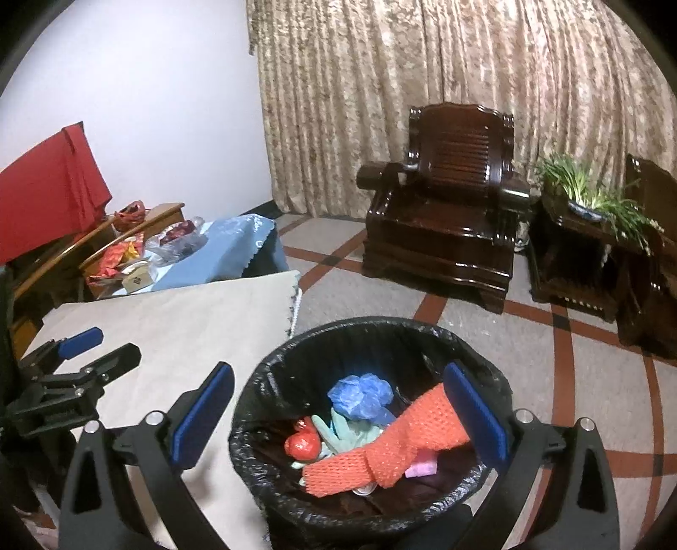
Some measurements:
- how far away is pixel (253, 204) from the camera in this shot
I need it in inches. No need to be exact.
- Along the camera's viewing axis, pixel (253, 204) is 98 inches out.
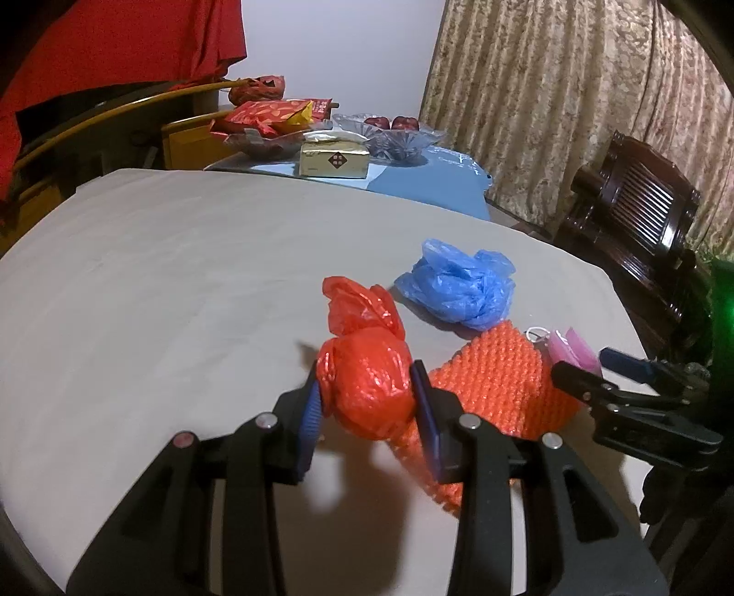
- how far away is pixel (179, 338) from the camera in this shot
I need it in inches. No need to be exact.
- Along the camera's viewing axis, pixel (179, 338) is 7 inches out.
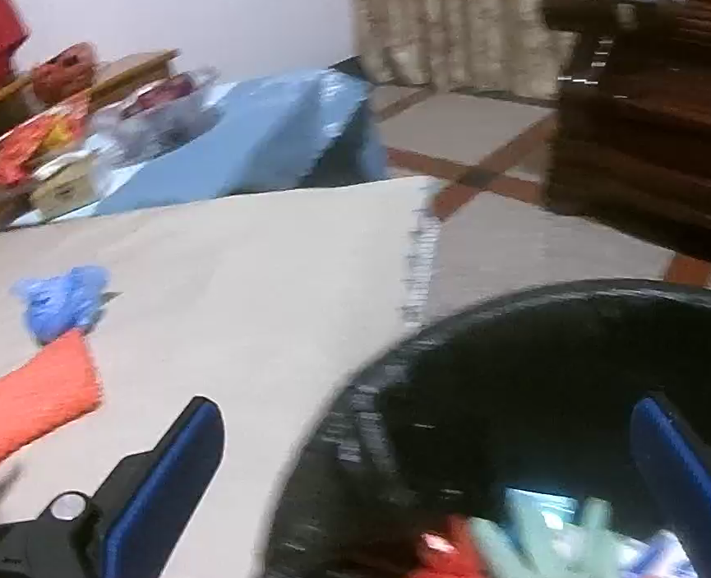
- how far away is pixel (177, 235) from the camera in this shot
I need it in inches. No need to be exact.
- Along the camera's viewing axis, pixel (177, 235) is 22 inches out.
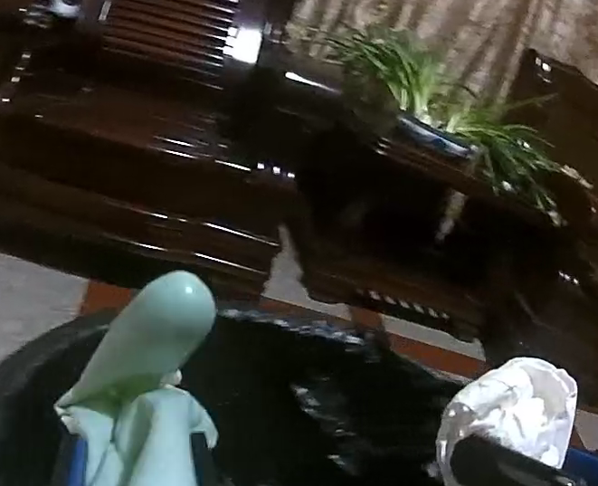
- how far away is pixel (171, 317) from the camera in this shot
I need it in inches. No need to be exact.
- Along the camera's viewing axis, pixel (171, 317) is 4 inches out.
